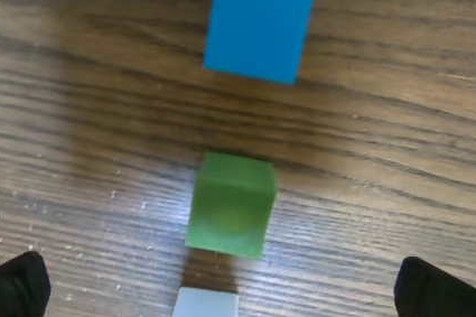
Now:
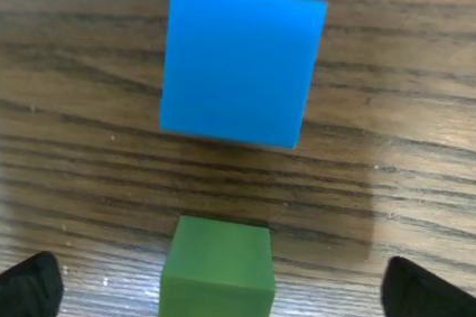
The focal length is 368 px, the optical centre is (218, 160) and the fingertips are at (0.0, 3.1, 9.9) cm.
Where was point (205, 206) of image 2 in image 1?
[225, 144]
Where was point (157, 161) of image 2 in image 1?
[190, 107]
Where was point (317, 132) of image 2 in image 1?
[311, 88]
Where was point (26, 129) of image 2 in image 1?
[95, 79]
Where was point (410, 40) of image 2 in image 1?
[378, 21]
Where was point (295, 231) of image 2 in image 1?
[292, 165]
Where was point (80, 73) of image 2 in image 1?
[139, 38]
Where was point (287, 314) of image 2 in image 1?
[284, 236]
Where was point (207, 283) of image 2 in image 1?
[228, 186]
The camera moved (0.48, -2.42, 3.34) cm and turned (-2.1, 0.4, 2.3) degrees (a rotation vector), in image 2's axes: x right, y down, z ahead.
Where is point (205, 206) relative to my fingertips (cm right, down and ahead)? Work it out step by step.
In image 1: (225, 144)
Lens distortion: small
Corrected for the turn = (225, 144) rotated by (2.1, -0.4, -2.3) degrees = (222, 130)
Parallax in y = 130 - 206 = -76 px
Pixels from centre = 130 - 160 = -30 px
Depth = (focal length * move down - pixels from centre * move ahead) / parallax = (368 * (-2.42) - (-30) * 3.34) / (-76) = (-890.56 - (-100.2)) / (-76) = -790.36 / (-76) = 10.4 cm
Right of the camera = (x - centre x) * depth / focal length = (205 - 218) * 10.4 / 368 = -0.4 cm
Down from the camera = (y - centre y) * depth / focal length = (206 - 160) * 10.4 / 368 = 1.3 cm
From the fingertips = (right, down, depth) - fingertips = (-0.4, 1.3, 10.4) - (0.0, 3.1, 9.9) = (-0.4, -1.8, 0.5) cm
Would the fingertips close on that exact spot? maybe
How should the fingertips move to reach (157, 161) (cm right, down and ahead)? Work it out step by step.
In image 1: (190, 107)
Lens distortion: small
Corrected for the turn = (190, 107) rotated by (2.1, -0.4, -2.3) degrees = (185, 94)
Parallax in y = 94 - 161 = -67 px
Pixels from centre = 94 - 160 = -66 px
Depth = (focal length * move down - pixels from centre * move ahead) / parallax = (368 * (-2.42) - (-66) * 3.34) / (-67) = (-890.56 - (-220.44)) / (-67) = -670.12 / (-67) = 10.0 cm
Right of the camera = (x - centre x) * depth / focal length = (157 - 218) * 10.0 / 368 = -1.7 cm
Down from the camera = (y - centre y) * depth / focal length = (161 - 160) * 10.0 / 368 = 0.0 cm
From the fingertips = (right, down, depth) - fingertips = (-1.7, 0.0, 10.0) - (0.0, 3.1, 9.9) = (-1.7, -3.1, 0.1) cm
Would the fingertips close on that exact spot? no
